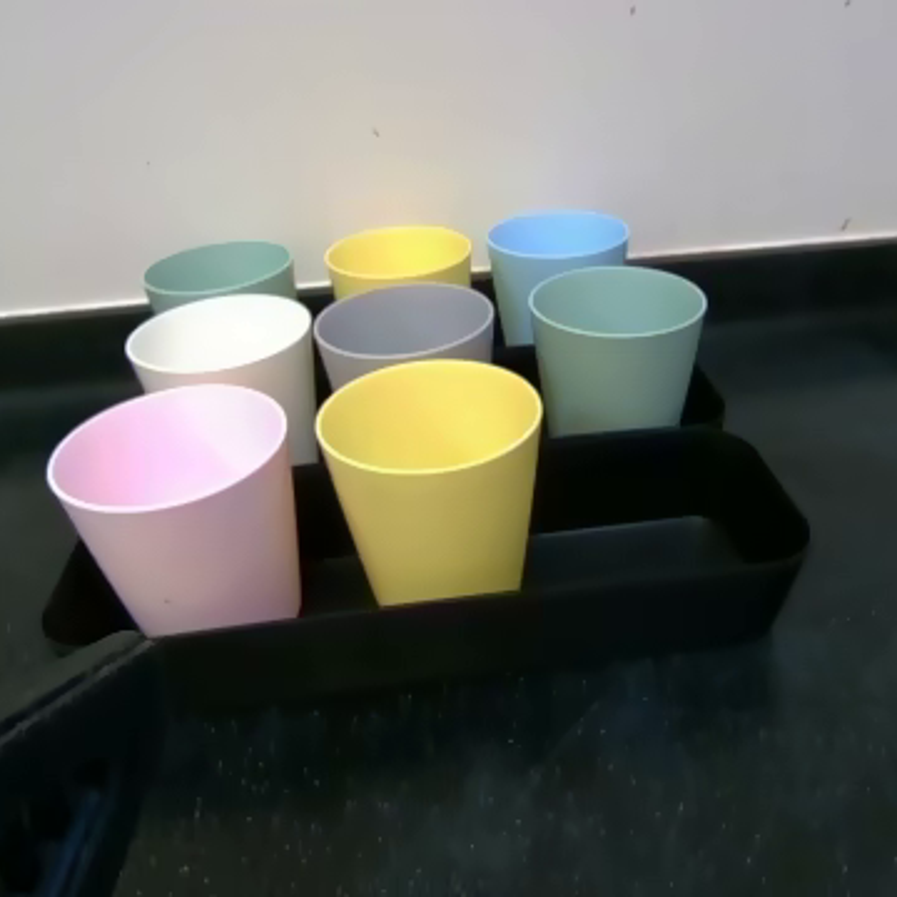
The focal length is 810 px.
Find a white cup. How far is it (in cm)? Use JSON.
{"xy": [232, 340], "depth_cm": 35.6}
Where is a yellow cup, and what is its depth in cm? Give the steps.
Location: (432, 422)
Opposite edges: (422, 363), (451, 595)
Apparent size = √((451 - 422)² + (595 - 363)²) = 234 px
Actual size ≈ 8.4 cm
Depth = focal length × actual size / apparent size = 810 × 8.4 / 234 = 29.1 cm
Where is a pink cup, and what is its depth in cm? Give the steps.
Location: (170, 469)
Opposite edges: (159, 393), (191, 630)
Apparent size = √((191 - 159)² + (630 - 393)²) = 239 px
Actual size ≈ 8.6 cm
Depth = focal length × actual size / apparent size = 810 × 8.6 / 239 = 29.1 cm
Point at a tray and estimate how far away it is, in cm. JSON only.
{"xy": [669, 534], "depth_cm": 34.8}
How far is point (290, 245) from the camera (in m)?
0.462
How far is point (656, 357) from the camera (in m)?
0.329
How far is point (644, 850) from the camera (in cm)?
23.0
